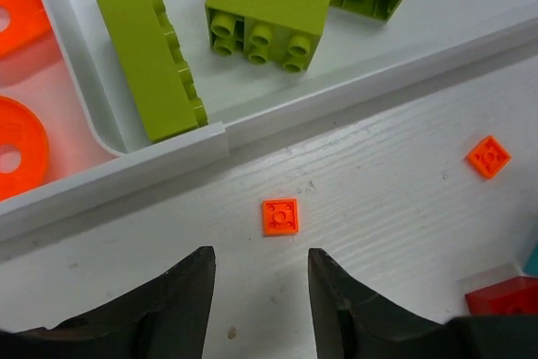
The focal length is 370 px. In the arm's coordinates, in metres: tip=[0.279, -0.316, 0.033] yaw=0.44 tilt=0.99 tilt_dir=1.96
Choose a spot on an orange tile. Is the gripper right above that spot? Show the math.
Orange tile: pixel (279, 212)
Spot straight below the gripper: (264, 255)
Offset right in the picture ~ 0.007 m
Offset up in the picture ~ 0.020 m
Picture right, in the arm's axes = (cos(yaw), sin(yaw)) = (cos(0.44), sin(0.44)) = (0.905, 0.426)
Picture up, in the arm's axes = (-sin(yaw), cos(yaw)) = (-0.426, 0.905)
Move = offset right * picture right + offset up * picture up = 0.007 * (0.905, 0.426) + 0.020 * (-0.426, 0.905) = (-0.002, 0.021) m
Goal = tip + move = (0.279, -0.316) + (-0.002, 0.021) = (0.277, -0.295) m
Distance to move = sqrt((-0.002)**2 + 0.021**2) = 0.021 m
Lined up (within 0.02 m)? 0.021 >= 0.02, so no
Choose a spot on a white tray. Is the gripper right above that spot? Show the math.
White tray: pixel (447, 26)
Spot straight below the gripper: (264, 255)
Offset right in the picture ~ 0.093 m
Offset up in the picture ~ 0.114 m
Picture right, in the arm's axes = (cos(yaw), sin(yaw)) = (cos(0.44), sin(0.44)) = (0.905, 0.426)
Picture up, in the arm's axes = (-sin(yaw), cos(yaw)) = (-0.426, 0.905)
Move = offset right * picture right + offset up * picture up = 0.093 * (0.905, 0.426) + 0.114 * (-0.426, 0.905) = (0.036, 0.143) m
Goal = tip + move = (0.279, -0.316) + (0.036, 0.143) = (0.315, -0.173) m
Distance to move = sqrt(0.036**2 + 0.143**2) = 0.147 m
Lined up (within 0.02 m)? 0.147 >= 0.02, so no
